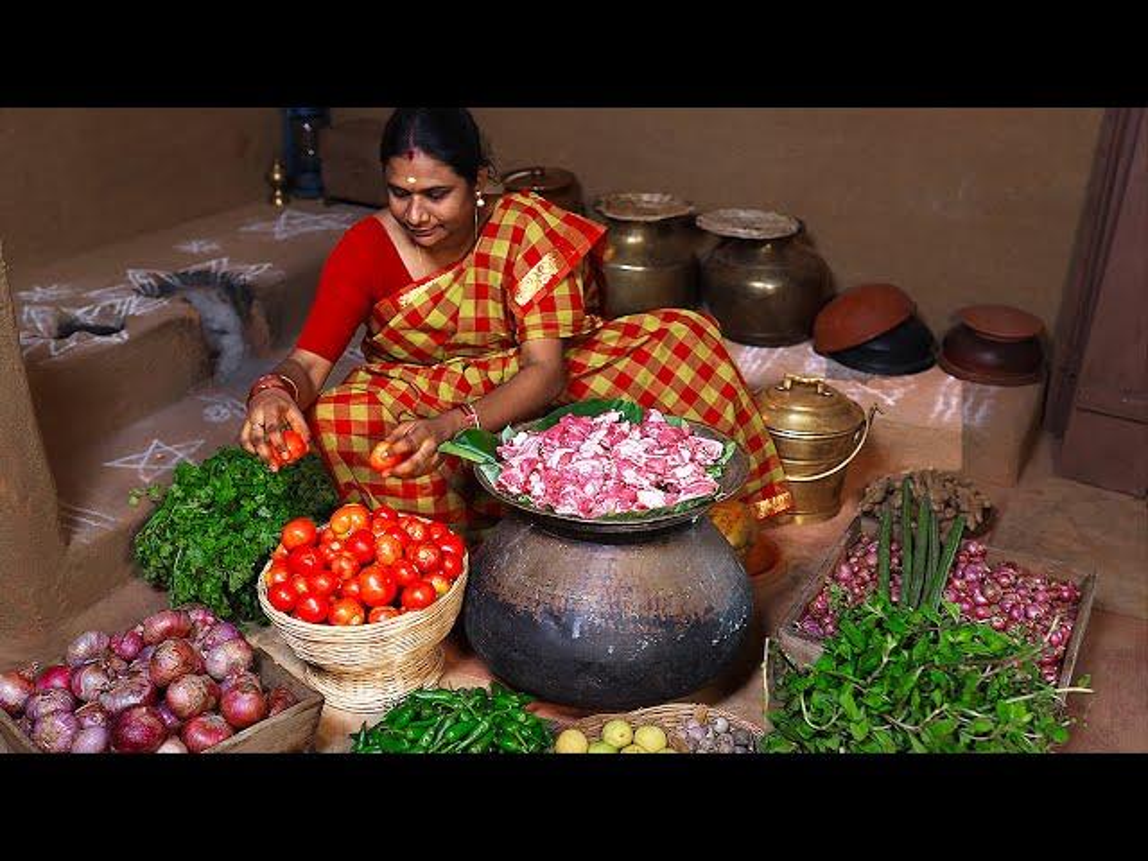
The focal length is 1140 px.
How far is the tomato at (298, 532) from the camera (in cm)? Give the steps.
Edge pixels: (280, 534), (317, 534)
True size: about 10.0 cm
Apparent size = 317 - 280 = 37 px
Distance = focal length * true size / apparent size = 1140 * 10.0 / 37 = 308.1 cm
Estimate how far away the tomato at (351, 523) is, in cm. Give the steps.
Edge pixels: (328, 529), (369, 509)
True size: about 12.5 cm
Apparent size = sqrt((369 - 328)^2 + (529 - 509)^2) = 46 px
Distance = focal length * true size / apparent size = 1140 * 12.5 / 46 = 309.8 cm
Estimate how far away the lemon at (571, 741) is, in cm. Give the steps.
Edge pixels: (554, 742), (589, 742)
True size: about 8.3 cm
Apparent size = 589 - 554 = 35 px
Distance = focal length * true size / apparent size = 1140 * 8.3 / 35 = 270.3 cm
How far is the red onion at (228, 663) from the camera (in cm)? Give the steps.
Edge pixels: (205, 668), (253, 650)
True size: about 13.0 cm
Apparent size = sqrt((253 - 205)^2 + (668 - 650)^2) = 51 px
Distance = focal length * true size / apparent size = 1140 * 13.0 / 51 = 290.6 cm
